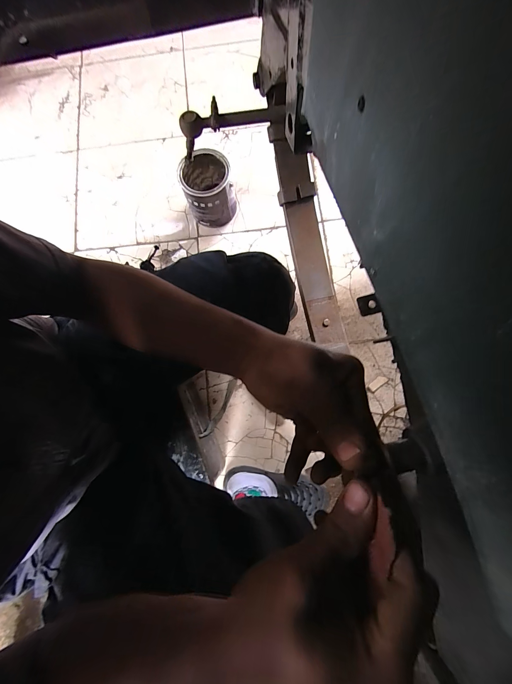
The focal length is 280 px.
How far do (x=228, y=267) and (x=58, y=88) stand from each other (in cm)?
121.0

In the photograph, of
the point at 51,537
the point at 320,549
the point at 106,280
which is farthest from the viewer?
the point at 51,537

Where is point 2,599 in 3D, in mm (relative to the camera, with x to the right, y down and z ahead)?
(-333, 339, 370)

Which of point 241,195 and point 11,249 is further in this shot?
point 241,195

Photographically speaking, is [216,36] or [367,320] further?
[216,36]

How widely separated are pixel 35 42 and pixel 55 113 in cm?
75.7

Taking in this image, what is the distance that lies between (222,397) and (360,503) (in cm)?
65.3

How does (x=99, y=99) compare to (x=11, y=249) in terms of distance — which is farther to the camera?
(x=99, y=99)

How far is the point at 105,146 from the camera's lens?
3.102 ft

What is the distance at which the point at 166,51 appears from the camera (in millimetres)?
975

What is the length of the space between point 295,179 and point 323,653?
0.63m

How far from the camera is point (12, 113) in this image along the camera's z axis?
98.0cm

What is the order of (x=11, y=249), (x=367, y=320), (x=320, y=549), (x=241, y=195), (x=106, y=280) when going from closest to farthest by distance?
(x=320, y=549) < (x=11, y=249) < (x=106, y=280) < (x=367, y=320) < (x=241, y=195)

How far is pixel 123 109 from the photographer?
3.196 ft

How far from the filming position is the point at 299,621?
0.447 ft

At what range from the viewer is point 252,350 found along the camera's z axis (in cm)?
23.8

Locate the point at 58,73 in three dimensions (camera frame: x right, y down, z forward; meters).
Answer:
(-0.689, -0.933, 0.979)

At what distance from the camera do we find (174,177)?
930 mm

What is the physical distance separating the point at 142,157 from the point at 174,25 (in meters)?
0.64

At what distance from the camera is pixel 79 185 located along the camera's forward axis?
0.93 metres

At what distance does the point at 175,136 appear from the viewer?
962 millimetres

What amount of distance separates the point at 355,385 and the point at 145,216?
93.7 centimetres

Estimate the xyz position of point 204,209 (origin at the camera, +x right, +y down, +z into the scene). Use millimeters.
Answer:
(-150, -386, 821)
